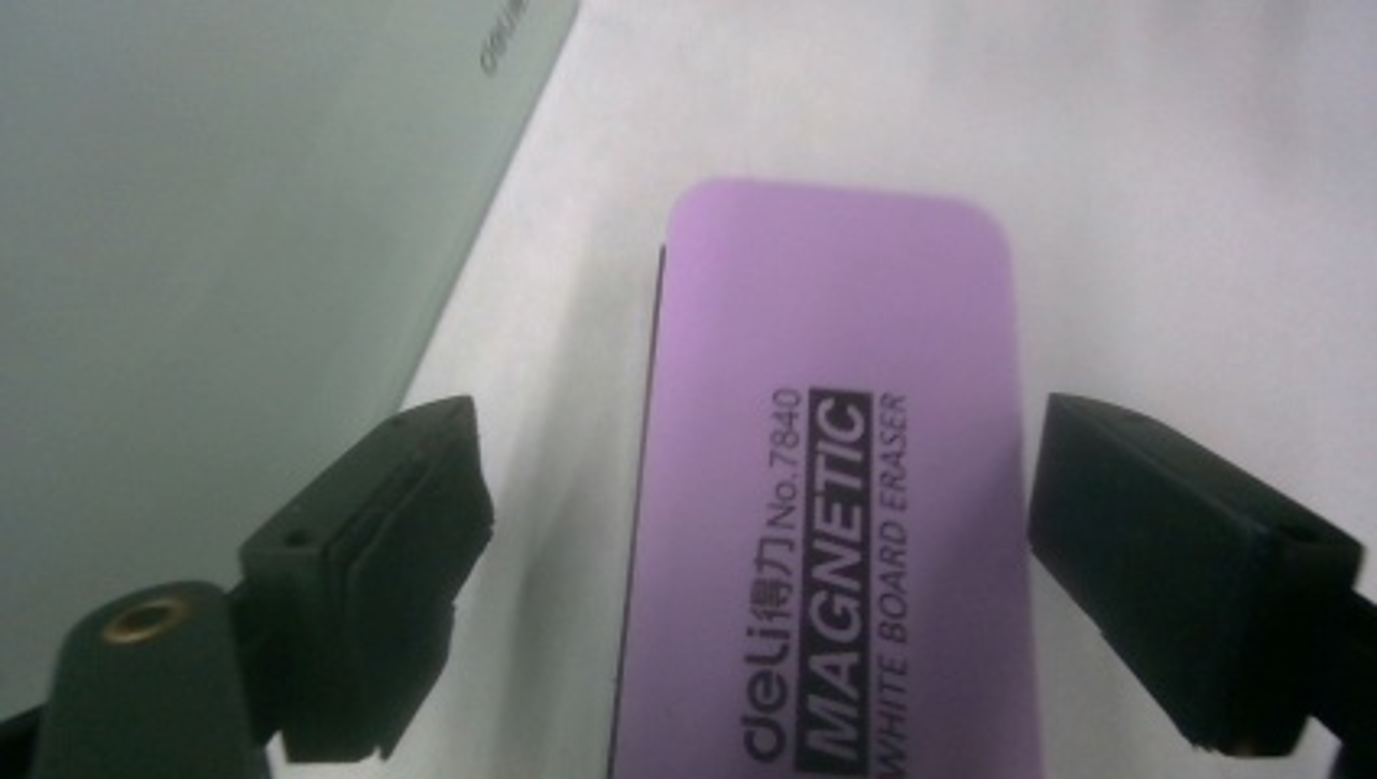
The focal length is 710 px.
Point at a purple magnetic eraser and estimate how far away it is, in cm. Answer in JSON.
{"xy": [829, 647], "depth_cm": 8.5}
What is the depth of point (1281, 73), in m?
0.151
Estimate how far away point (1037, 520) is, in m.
0.087
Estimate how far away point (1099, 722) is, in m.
0.110
